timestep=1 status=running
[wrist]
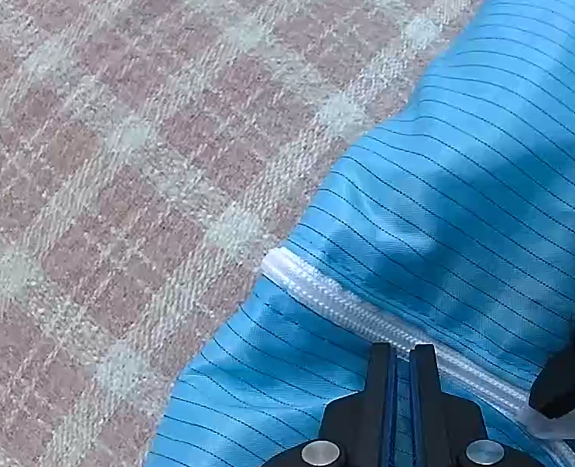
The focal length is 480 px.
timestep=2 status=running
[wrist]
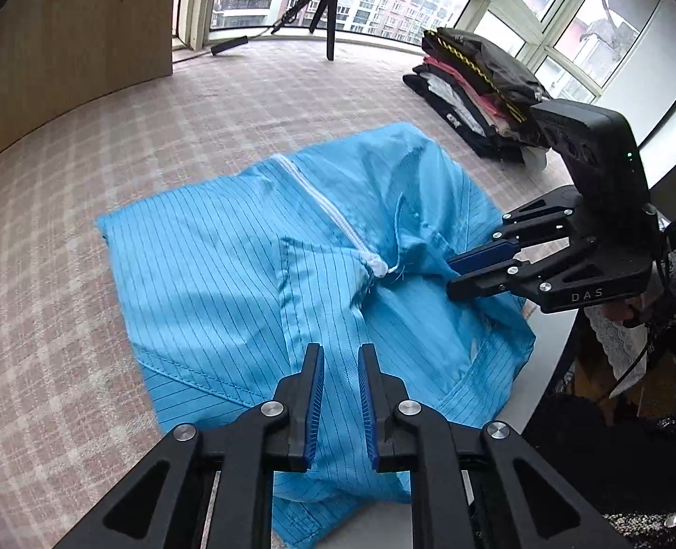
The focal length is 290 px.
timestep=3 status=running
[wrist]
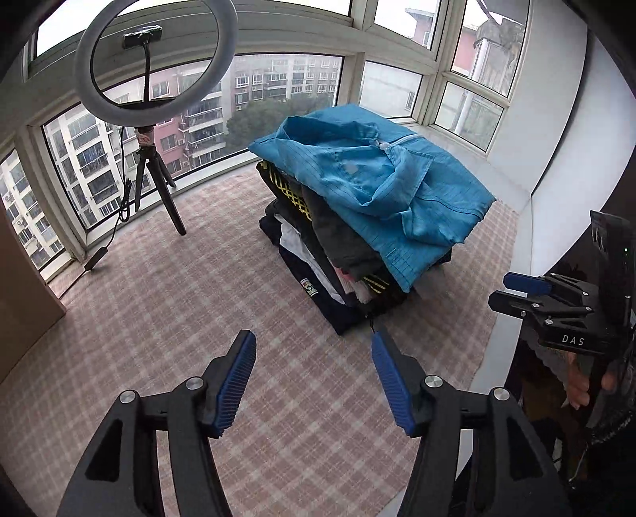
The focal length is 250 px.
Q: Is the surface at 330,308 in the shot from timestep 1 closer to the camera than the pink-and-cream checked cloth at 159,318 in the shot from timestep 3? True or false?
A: true
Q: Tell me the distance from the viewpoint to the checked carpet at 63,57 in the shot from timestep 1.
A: ~0.300 m
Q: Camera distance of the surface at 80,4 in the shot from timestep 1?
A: ~0.307 m
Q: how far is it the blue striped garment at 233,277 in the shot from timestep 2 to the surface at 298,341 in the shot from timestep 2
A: ~0.052 m
